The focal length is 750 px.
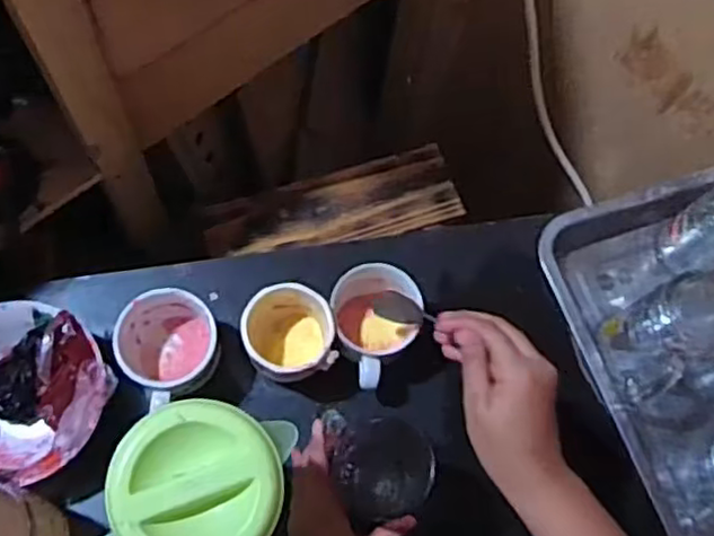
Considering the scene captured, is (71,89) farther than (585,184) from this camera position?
No

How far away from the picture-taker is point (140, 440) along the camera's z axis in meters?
0.471

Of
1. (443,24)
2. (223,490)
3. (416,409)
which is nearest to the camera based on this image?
(223,490)

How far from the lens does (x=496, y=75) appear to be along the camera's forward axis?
0.945 metres

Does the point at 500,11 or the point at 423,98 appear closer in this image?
the point at 500,11

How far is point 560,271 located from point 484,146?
0.351 metres

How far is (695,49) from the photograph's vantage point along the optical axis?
2.463ft

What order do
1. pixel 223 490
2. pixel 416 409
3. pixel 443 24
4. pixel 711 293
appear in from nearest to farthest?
1. pixel 223 490
2. pixel 711 293
3. pixel 416 409
4. pixel 443 24

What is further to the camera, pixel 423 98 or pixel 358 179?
pixel 423 98

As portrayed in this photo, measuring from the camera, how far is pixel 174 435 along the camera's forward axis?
472 millimetres

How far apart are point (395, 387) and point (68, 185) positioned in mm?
397

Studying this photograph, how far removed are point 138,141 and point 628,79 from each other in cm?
52.7

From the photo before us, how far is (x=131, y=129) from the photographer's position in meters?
0.752

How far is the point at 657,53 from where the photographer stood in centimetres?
78.2

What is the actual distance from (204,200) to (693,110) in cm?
58.6

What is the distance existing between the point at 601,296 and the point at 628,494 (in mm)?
190

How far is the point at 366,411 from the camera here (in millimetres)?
684

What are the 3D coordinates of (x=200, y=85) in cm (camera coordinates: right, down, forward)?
(-16.5, -19.2, 78.2)

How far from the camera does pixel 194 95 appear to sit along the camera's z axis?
0.791 meters

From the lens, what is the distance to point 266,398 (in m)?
0.680

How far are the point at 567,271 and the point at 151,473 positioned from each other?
445 mm

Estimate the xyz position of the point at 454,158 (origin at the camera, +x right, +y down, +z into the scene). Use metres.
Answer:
(0.136, -0.154, 1.073)

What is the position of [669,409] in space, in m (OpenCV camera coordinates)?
(0.297, 0.135, 0.727)
